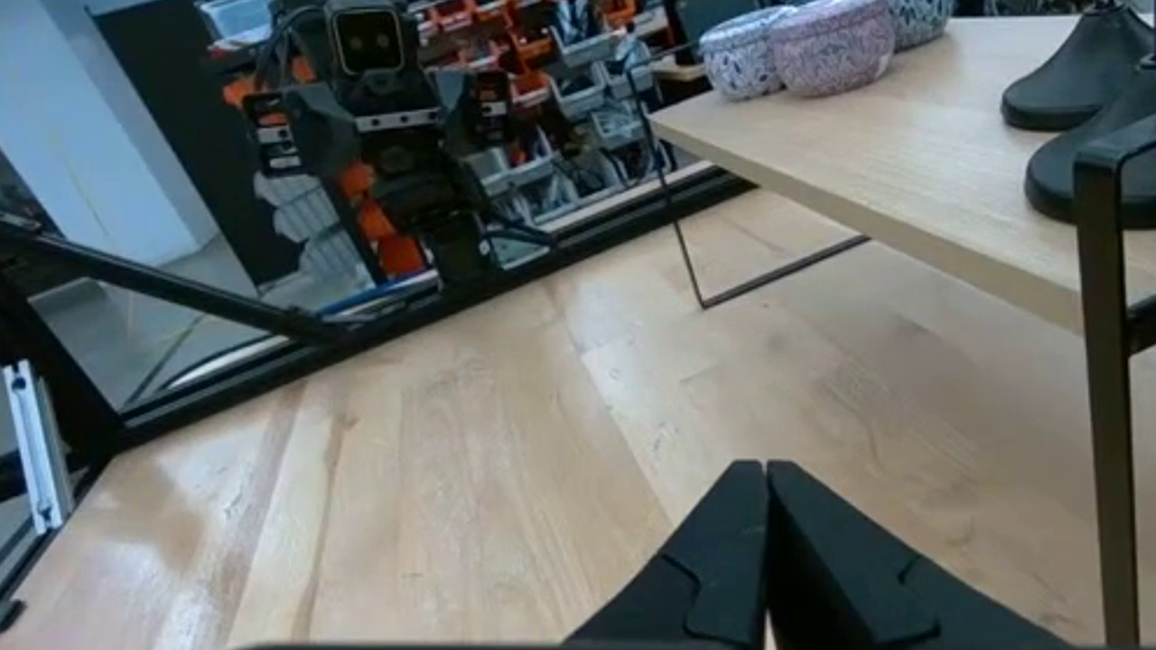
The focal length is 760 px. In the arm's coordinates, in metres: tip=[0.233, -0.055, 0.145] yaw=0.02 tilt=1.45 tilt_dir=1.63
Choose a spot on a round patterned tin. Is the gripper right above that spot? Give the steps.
Round patterned tin: pixel (735, 43)
Spot straight below the gripper: below the image
Gap right in the image ≈ 0.025 m
Gap up in the image ≈ 0.379 m
Image right, in the arm's axes = (cos(yaw), sin(yaw)) = (cos(0.02), sin(0.02)) = (1.000, 0.020)
Image up, in the arm's axes = (-sin(yaw), cos(yaw)) = (-0.020, 1.000)
Move = gap right × image right + gap up × image up = 0.025 × (1.000, 0.020) + 0.379 × (-0.020, 1.000) = (0.017, 0.380) m
Goal = tip + move = (0.233, -0.055) + (0.017, 0.380) = (0.250, 0.325) m
Length of the move = √(0.017² + 0.380²) = 0.380 m
Lined up (within 0.02 m)? 0.380 ≥ 0.02, so no
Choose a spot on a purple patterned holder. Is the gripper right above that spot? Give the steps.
Purple patterned holder: pixel (828, 40)
Spot straight below the gripper: below the image
Gap right in the image ≈ 0.067 m
Gap up in the image ≈ 0.324 m
Image right, in the arm's axes = (cos(yaw), sin(yaw)) = (cos(0.02), sin(0.02)) = (1.000, 0.020)
Image up, in the arm's axes = (-sin(yaw), cos(yaw)) = (-0.020, 1.000)
Move = gap right × image right + gap up × image up = 0.067 × (1.000, 0.020) + 0.324 × (-0.020, 1.000) = (0.061, 0.325) m
Goal = tip + move = (0.233, -0.055) + (0.061, 0.325) = (0.294, 0.270) m
Length of the move = √(0.061² + 0.325²) = 0.331 m
Lined up (within 0.02 m)? 0.331 ≥ 0.02, so no
